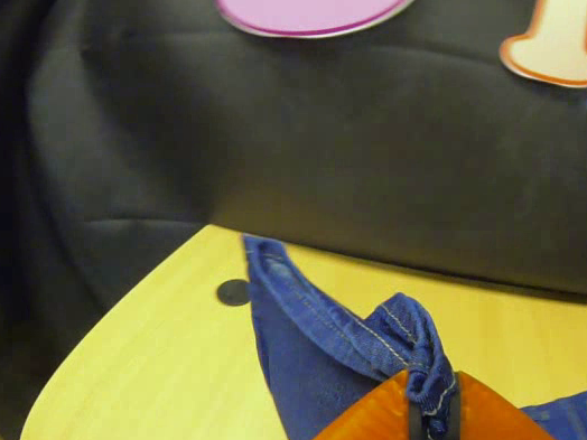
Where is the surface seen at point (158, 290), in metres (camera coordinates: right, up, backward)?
(-0.193, -0.101, -0.461)

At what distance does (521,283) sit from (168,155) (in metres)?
0.56

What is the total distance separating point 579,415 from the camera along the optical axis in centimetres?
19.2

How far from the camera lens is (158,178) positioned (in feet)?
1.87

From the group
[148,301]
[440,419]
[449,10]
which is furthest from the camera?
[148,301]

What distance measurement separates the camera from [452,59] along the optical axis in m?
0.30

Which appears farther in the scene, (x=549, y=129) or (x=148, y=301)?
(x=148, y=301)

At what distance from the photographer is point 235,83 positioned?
428mm

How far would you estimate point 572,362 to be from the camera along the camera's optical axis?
0.29 metres

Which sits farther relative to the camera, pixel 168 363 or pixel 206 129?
pixel 206 129

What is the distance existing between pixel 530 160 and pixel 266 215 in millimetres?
359

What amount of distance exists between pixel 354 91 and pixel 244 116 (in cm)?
15.2

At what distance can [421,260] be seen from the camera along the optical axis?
45.0cm

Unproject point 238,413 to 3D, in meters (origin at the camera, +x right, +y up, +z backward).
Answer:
(-0.072, -0.200, -0.297)

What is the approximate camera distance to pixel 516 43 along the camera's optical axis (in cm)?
25.9

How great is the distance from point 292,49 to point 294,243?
302 millimetres

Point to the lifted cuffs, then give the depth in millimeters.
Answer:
(426, 368), 120 millimeters

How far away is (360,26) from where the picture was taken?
32.4cm
